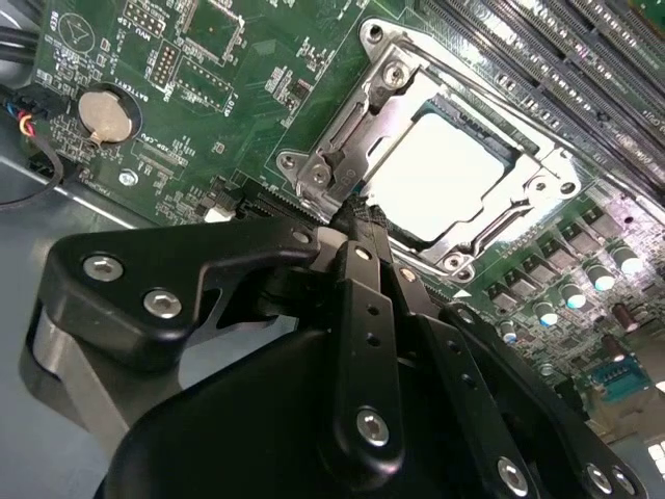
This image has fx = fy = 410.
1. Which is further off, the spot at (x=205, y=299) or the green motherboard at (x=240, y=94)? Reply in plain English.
Probably the green motherboard at (x=240, y=94).
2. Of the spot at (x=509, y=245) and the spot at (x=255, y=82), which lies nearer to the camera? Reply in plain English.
The spot at (x=255, y=82) is closer to the camera.
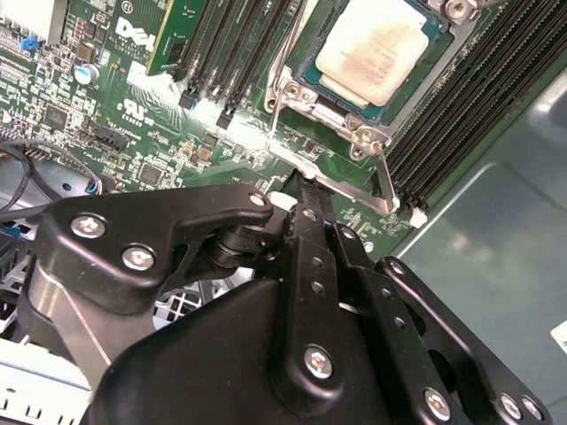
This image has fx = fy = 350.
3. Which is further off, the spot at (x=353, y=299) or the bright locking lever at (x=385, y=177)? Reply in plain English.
Probably the bright locking lever at (x=385, y=177).
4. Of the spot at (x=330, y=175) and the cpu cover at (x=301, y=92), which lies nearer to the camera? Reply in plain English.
The cpu cover at (x=301, y=92) is closer to the camera.
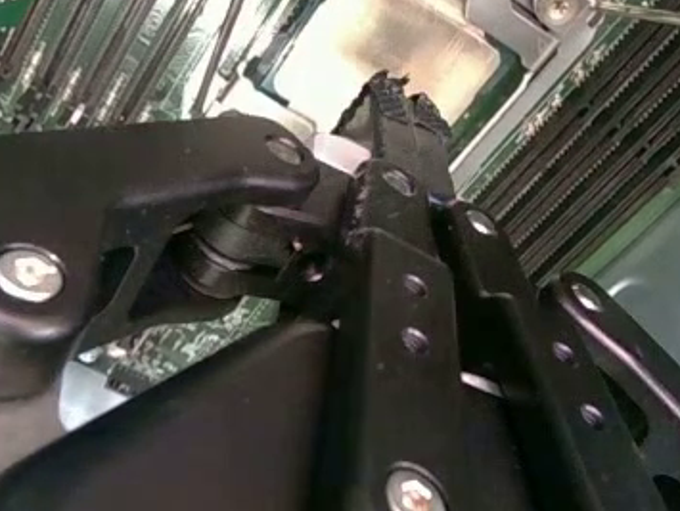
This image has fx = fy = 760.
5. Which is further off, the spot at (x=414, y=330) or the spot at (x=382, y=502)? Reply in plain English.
Probably the spot at (x=414, y=330).
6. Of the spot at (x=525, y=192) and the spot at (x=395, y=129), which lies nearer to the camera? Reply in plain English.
The spot at (x=395, y=129) is closer to the camera.
